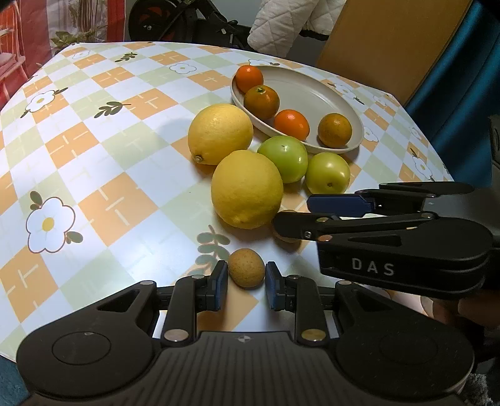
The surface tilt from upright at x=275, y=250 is 90°.
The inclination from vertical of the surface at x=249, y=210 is 30°.
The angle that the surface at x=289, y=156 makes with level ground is 31°.
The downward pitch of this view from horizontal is 55°.
